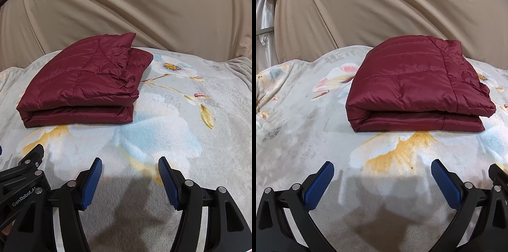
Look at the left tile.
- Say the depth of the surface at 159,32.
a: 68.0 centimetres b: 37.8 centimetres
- b: 37.8 centimetres
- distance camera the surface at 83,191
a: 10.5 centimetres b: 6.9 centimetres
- b: 6.9 centimetres
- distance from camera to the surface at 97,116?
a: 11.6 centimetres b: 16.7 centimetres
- b: 16.7 centimetres
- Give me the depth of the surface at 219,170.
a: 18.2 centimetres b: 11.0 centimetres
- b: 11.0 centimetres
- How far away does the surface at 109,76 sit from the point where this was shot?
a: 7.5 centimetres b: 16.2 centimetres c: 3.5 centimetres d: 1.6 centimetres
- b: 16.2 centimetres
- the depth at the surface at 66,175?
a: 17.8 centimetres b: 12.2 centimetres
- b: 12.2 centimetres
